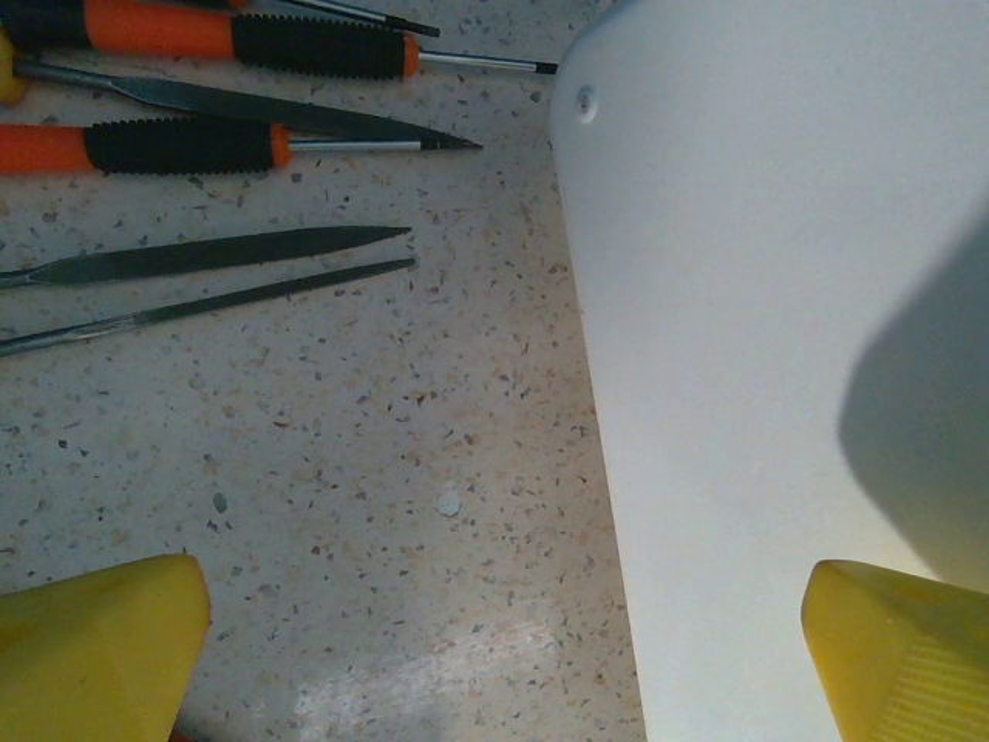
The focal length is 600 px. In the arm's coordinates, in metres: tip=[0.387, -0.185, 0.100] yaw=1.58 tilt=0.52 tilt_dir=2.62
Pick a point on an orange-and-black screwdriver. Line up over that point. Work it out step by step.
Orange-and-black screwdriver: at (118, 27)
Spot straight below the gripper: (420, 479)
Gap right in the picture ≈ -0.075 m
Gap up in the picture ≈ 0.115 m
Picture right, in the arm's axes = (cos(yaw), sin(yaw)) = (cos(1.58), sin(1.58)) = (-0.009, 1.000)
Picture up, in the arm's axes = (-sin(yaw), cos(yaw)) = (-1.000, -0.009)
Move = gap right × picture right + gap up × picture up = -0.075 × (-0.009, 1.000) + 0.115 × (-1.000, -0.009) = (-0.114, -0.076) m
Goal = tip + move = (0.387, -0.185) + (-0.114, -0.076) = (0.273, -0.261) m
Distance to move = √((-0.114)² + (-0.076)²) = 0.137 m
Already lined up (within 0.02 m)? 0.137 ≥ 0.02, so no
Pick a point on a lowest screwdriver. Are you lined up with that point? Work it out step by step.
Lowest screwdriver: at (159, 146)
Spot straight below the gripper: (420, 479)
Gap right in the picture ≈ -0.066 m
Gap up in the picture ≈ 0.089 m
Picture right, in the arm's axes = (cos(yaw), sin(yaw)) = (cos(1.58), sin(1.58)) = (-0.009, 1.000)
Picture up, in the arm's axes = (-sin(yaw), cos(yaw)) = (-1.000, -0.009)
Move = gap right × picture right + gap up × picture up = -0.066 × (-0.009, 1.000) + 0.089 × (-1.000, -0.009) = (-0.088, -0.067) m
Goal = tip + move = (0.387, -0.185) + (-0.088, -0.067) = (0.299, -0.252) m
Distance to move = √((-0.088)² + (-0.067)²) = 0.111 m
Lined up (within 0.02 m)? 0.111 ≥ 0.02, so no
